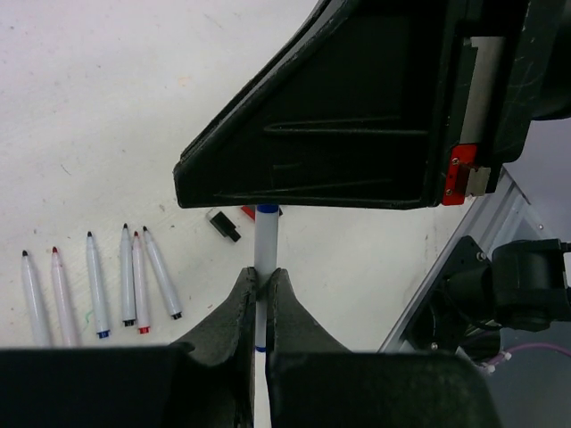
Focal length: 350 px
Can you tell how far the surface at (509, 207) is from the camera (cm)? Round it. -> 59 centimeters
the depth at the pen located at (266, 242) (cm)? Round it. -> 14 centimeters
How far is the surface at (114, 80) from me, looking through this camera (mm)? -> 344 millimeters
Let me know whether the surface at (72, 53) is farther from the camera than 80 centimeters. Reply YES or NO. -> NO
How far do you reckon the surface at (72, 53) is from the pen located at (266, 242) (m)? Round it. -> 0.33 meters
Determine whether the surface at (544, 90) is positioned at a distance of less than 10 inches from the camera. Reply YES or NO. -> YES
